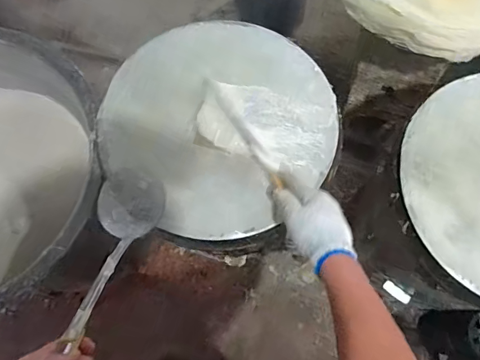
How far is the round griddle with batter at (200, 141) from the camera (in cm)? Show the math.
Edge pixels: (97, 131), (339, 131)
True size: about 40.1 cm
Size in pixels = 339 - 97 = 242 px
Focal length: about 420 px
Distance from the camera = focal length * true size / size in pixels = 420 * 40.1 / 242 = 69.6 cm
